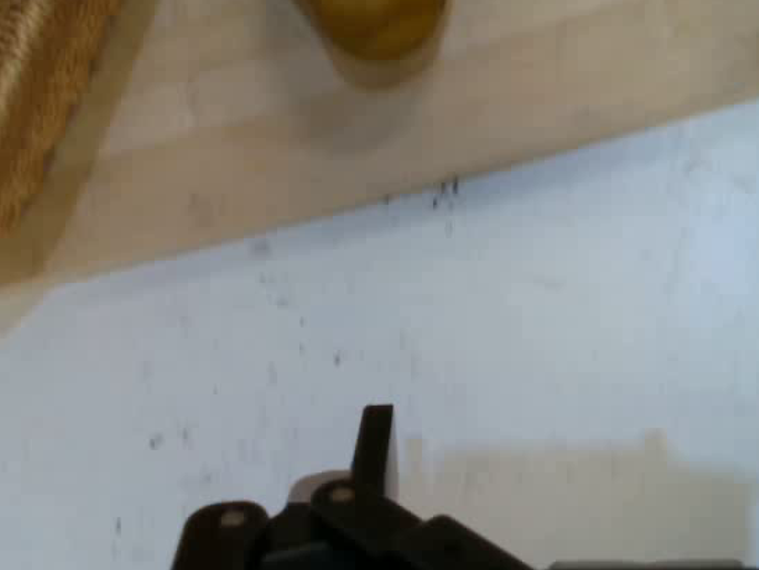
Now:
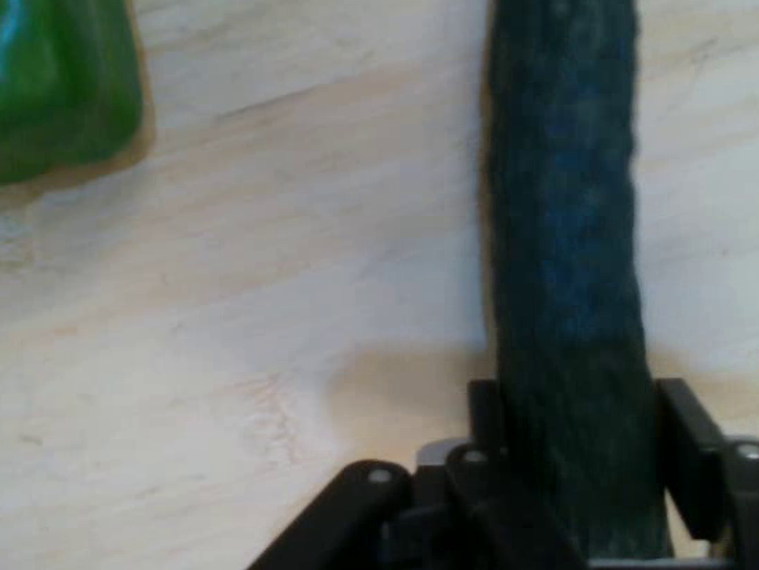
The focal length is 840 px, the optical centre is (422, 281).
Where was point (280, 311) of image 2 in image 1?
out of view
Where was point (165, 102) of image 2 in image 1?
out of view
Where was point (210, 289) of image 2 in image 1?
out of view
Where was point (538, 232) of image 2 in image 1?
out of view
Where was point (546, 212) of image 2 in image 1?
out of view
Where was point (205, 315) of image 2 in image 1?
out of view
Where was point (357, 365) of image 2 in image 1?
out of view
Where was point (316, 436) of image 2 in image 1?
out of view
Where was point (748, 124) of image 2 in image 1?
out of view
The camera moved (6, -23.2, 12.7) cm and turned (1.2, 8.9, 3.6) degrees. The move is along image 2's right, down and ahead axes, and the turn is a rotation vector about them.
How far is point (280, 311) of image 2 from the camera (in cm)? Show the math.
Match in image 1: out of view, so can't triangulate
Estimated depth ≈ 24.1 cm
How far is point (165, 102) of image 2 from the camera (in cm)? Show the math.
Match in image 1: out of view, so can't triangulate
Estimated depth ≈ 24.8 cm
